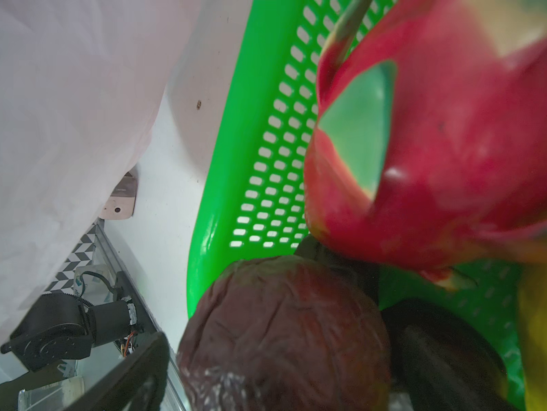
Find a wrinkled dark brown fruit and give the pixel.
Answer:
(281, 331)

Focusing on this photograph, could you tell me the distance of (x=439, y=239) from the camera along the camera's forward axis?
0.242ft

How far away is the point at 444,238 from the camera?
73 millimetres

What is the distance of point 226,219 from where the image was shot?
123 millimetres

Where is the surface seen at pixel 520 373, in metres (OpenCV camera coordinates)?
(0.122, 0.078, 0.110)

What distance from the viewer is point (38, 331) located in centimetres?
30.9

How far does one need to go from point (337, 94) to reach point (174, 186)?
1.023 ft

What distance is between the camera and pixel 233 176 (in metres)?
0.115

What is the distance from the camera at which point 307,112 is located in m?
0.124

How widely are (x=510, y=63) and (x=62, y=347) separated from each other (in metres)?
0.505

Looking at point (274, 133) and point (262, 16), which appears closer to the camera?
point (262, 16)

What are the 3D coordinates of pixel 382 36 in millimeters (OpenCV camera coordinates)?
(31, -45, 67)

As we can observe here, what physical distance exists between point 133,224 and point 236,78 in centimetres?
43.8

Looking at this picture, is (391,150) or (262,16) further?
(262,16)

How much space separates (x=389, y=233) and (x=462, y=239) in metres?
0.020

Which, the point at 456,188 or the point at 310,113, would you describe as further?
the point at 310,113

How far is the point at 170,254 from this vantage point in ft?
1.151

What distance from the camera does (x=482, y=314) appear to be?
11.8 cm
